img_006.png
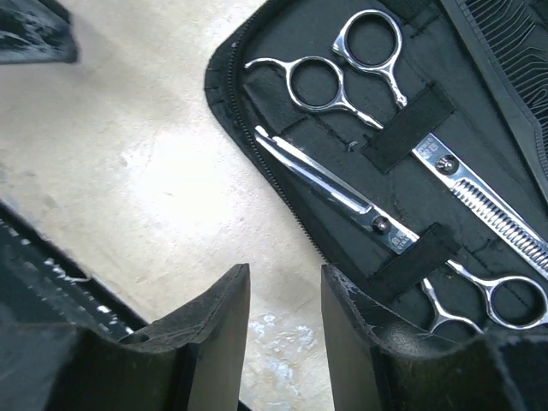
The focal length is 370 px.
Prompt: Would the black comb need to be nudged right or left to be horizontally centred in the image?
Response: Left

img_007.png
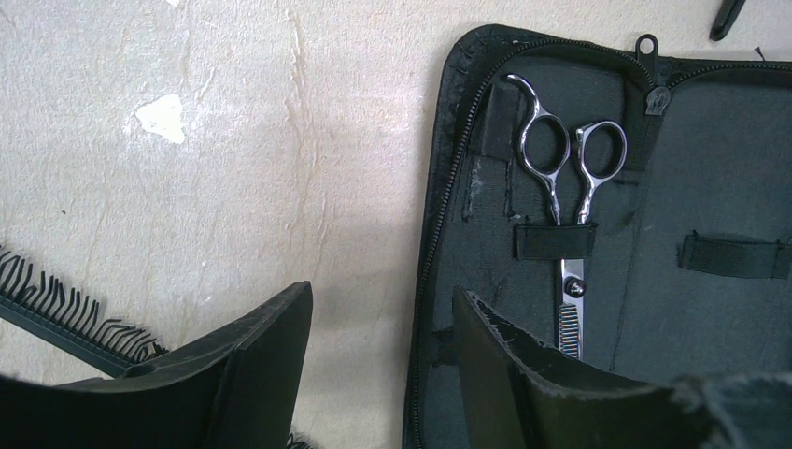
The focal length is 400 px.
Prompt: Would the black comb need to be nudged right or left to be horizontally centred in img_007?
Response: Right

